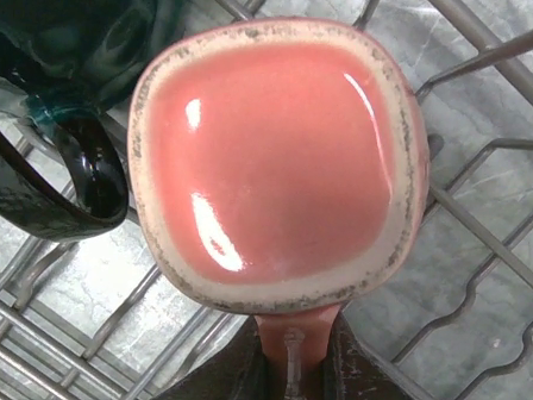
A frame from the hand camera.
1. If a pointer moved straight across the picture from right to left, would it pass the salmon mug at <275, 161> before the dark green mug at <1, 17>?
yes
2. After mirroring the image horizontally, which of the two has the smaller x coordinate, the salmon mug at <275, 161> or the dark green mug at <1, 17>?
the salmon mug
